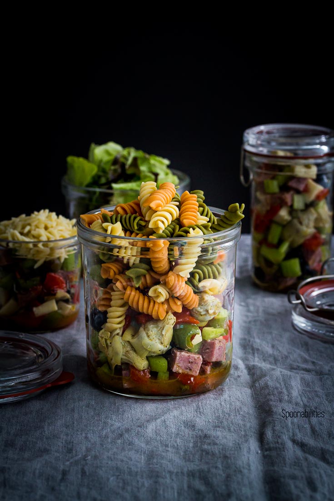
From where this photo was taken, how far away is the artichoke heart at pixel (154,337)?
555 mm from the camera.
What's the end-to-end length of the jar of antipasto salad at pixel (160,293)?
Around 138 mm, longest side.
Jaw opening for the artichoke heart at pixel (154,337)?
22 mm, roughly.
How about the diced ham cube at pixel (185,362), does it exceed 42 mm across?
No
